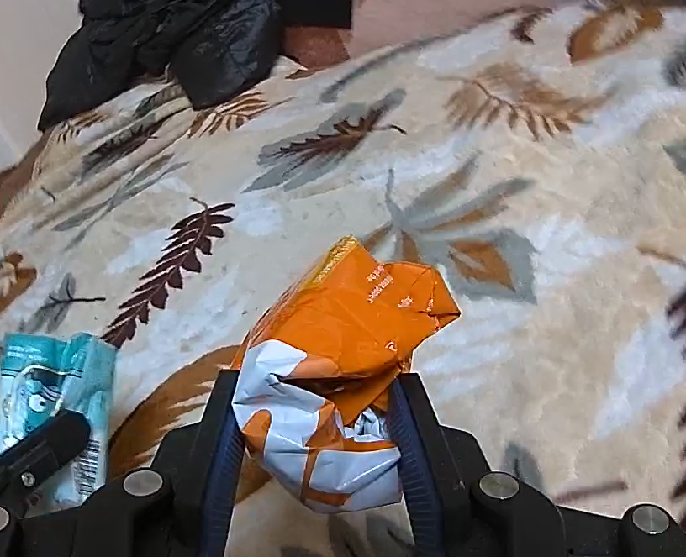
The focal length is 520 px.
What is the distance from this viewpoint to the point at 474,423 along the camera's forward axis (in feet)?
0.711

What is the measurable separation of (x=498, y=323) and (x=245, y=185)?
288mm

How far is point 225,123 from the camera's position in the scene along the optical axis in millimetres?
579

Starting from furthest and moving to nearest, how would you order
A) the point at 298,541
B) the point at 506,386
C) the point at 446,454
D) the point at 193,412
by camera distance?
the point at 193,412 → the point at 506,386 → the point at 298,541 → the point at 446,454

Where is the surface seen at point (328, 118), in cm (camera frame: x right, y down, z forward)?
(-1.4, -16.3, 50.9)

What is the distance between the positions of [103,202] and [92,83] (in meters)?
0.299

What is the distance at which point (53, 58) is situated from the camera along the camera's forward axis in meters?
0.957

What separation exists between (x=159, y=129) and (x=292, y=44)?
0.219 metres

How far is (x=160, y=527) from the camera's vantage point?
0.071 metres

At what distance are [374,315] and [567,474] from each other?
0.125 m

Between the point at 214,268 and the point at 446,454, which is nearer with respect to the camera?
the point at 446,454

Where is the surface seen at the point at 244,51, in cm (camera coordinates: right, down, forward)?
(-12.7, -29.5, 61.7)

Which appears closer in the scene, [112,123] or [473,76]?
[473,76]

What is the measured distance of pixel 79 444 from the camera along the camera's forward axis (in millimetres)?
182

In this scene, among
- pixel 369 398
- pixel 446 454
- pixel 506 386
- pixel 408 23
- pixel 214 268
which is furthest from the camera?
pixel 408 23

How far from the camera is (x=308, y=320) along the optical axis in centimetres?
11.7

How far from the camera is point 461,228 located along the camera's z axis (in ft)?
1.043

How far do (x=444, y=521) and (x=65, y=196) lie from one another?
0.631 metres

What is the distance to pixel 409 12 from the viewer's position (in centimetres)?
61.8

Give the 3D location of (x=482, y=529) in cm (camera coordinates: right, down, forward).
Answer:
(2.2, 3.9, 7.1)

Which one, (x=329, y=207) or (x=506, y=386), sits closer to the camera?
(x=506, y=386)

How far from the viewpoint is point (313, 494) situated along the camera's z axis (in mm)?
105

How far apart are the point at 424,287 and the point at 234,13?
0.617 m
